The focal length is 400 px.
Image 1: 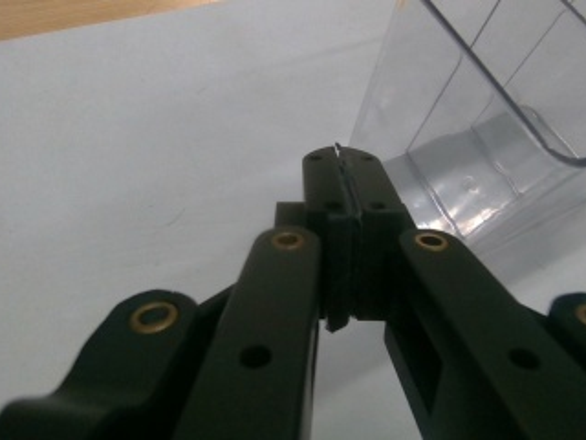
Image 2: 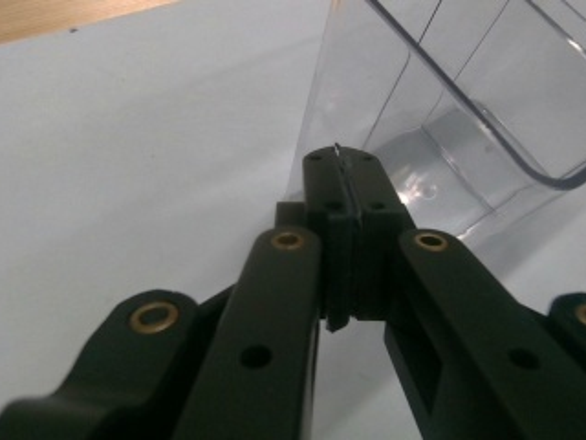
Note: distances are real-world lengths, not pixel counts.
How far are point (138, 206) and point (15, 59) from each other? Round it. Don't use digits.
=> Nine centimetres.
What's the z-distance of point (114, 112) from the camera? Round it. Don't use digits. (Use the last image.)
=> Seventeen centimetres.
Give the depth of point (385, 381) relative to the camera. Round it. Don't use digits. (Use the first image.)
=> Fifteen centimetres.
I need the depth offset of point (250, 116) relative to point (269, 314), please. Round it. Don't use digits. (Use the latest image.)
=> Twelve centimetres.
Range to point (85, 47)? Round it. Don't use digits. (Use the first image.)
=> Twenty centimetres.
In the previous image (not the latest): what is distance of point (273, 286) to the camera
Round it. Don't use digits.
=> Seven centimetres.
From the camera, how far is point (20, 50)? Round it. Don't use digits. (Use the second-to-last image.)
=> Twenty centimetres.
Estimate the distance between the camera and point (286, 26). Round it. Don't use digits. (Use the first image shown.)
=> Twenty-two centimetres.
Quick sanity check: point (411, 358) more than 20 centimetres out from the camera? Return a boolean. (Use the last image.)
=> False
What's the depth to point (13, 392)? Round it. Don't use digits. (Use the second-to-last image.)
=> Fourteen centimetres.
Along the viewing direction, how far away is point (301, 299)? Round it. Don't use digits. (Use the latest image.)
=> Seven centimetres.
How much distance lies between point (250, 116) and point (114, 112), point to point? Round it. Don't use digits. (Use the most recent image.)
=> Six centimetres.
